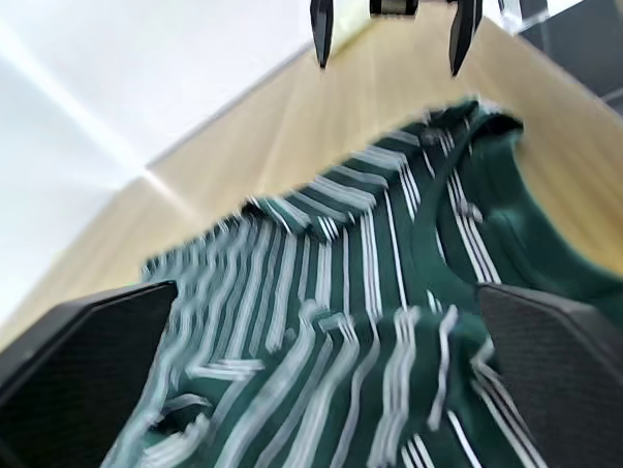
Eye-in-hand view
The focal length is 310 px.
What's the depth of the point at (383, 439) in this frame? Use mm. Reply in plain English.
Estimated at 121 mm.

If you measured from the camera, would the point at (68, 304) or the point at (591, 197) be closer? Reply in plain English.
The point at (68, 304) is closest.

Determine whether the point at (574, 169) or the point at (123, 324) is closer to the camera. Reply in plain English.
That would be the point at (123, 324).

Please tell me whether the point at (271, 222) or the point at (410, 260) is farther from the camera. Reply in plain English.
The point at (271, 222), it's more distant.

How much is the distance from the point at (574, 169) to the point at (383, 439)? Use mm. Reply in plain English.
Around 172 mm.

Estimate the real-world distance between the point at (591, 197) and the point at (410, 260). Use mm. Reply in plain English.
I get 93 mm.

